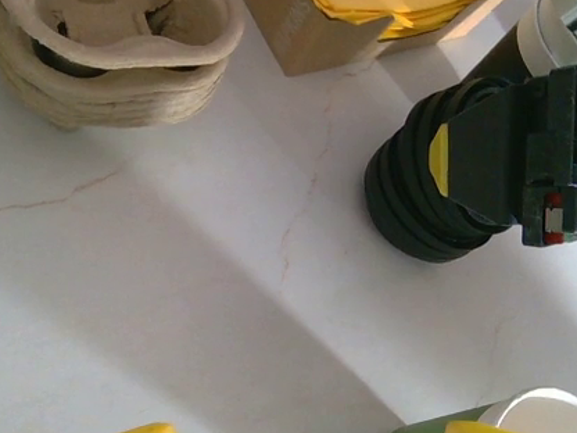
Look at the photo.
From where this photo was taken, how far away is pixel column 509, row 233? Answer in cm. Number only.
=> 41.6
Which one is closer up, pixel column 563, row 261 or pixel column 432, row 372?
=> pixel column 432, row 372
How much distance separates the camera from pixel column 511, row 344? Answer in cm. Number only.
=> 37.5
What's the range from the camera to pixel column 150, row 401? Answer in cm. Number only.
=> 26.1
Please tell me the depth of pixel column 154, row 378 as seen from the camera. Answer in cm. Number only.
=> 26.7
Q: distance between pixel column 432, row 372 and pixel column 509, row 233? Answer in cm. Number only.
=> 14.1
